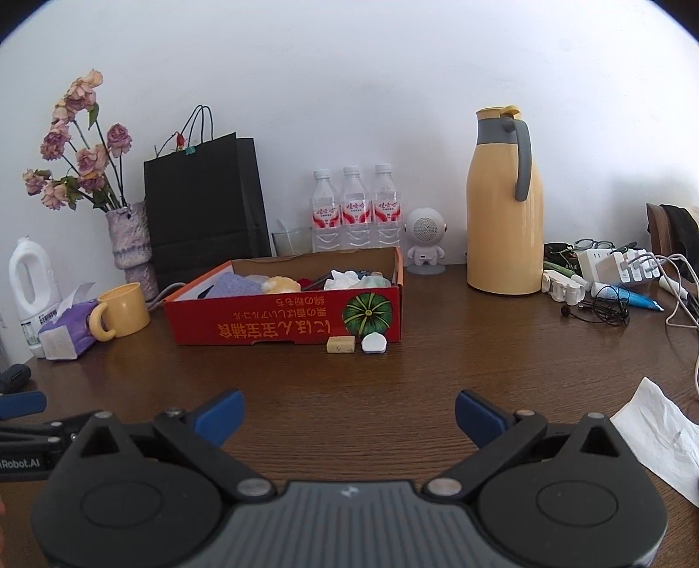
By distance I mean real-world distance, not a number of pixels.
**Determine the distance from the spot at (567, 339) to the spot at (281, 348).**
14.4 in.

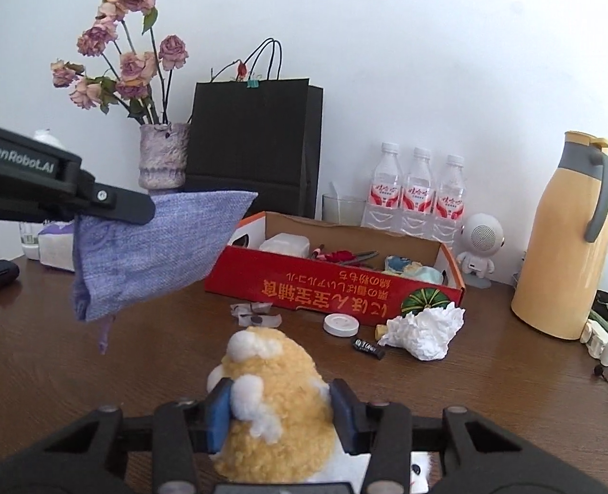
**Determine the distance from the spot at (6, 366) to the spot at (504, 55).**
36.1 in.

